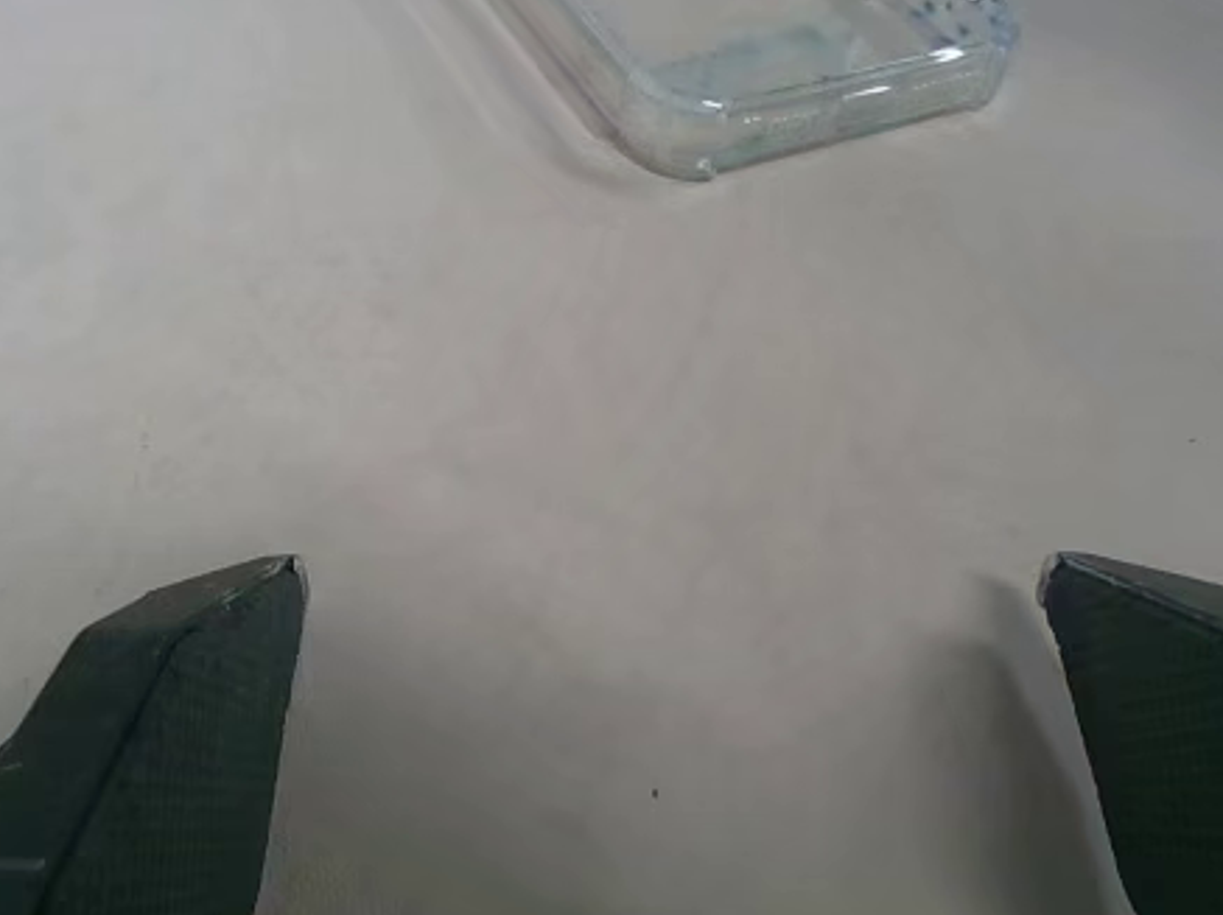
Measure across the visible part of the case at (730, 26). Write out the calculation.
Physical span: about 7.3 cm
Opposite edges: (524, 26), (1014, 26)
Span in pixels = 1014 - 524 = 490 px
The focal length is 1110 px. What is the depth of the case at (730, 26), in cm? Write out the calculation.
Depth = focal length * physical span / span in pixels = 1110 * 7.3 / 490 = 16.5 cm
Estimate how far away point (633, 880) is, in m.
0.095
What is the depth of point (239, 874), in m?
0.079
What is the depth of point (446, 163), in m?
0.143
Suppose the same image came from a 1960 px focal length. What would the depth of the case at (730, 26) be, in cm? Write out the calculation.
Depth = focal length * physical span / span in pixels = 1960 * 7.3 / 490 = 29.2 cm
